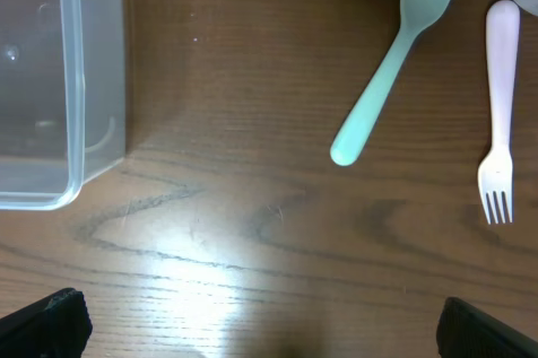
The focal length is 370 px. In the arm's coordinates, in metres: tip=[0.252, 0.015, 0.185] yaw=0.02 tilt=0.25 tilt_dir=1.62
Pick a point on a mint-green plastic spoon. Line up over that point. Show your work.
Mint-green plastic spoon: at (417, 16)
Going straight down, the gripper lands at: (261, 188)
Offset right in the image ≈ 0.108 m
Offset up in the image ≈ 0.125 m
Image right, in the arm's axes = (cos(yaw), sin(yaw)) = (cos(0.02), sin(0.02)) = (1.000, 0.020)
Image up, in the arm's axes = (-sin(yaw), cos(yaw)) = (-0.020, 1.000)
Move = offset right × image right + offset up × image up = 0.108 × (1.000, 0.020) + 0.125 × (-0.020, 1.000) = (0.105, 0.127) m
Target = tip + move = (0.252, 0.015) + (0.105, 0.127) = (0.357, 0.142) m
Distance to move = √(0.105² + 0.127²) = 0.165 m
Lined up already (within 0.02 m)? 0.165 ≥ 0.02, so no
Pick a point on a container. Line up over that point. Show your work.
Container: at (14, 51)
Going straight down, the gripper lands at: (261, 188)
Offset right in the image ≈ -0.185 m
Offset up in the image ≈ 0.104 m
Image right, in the arm's axes = (cos(yaw), sin(yaw)) = (cos(0.02), sin(0.02)) = (1.000, 0.020)
Image up, in the arm's axes = (-sin(yaw), cos(yaw)) = (-0.020, 1.000)
Move = offset right × image right + offset up × image up = -0.185 × (1.000, 0.020) + 0.104 × (-0.020, 1.000) = (-0.187, 0.100) m
Target = tip + move = (0.252, 0.015) + (-0.187, 0.100) = (0.065, 0.115) m
Distance to move = √((-0.187)² + 0.100²) = 0.212 m
Lined up already (within 0.02 m)? 0.212 ≥ 0.02, so no
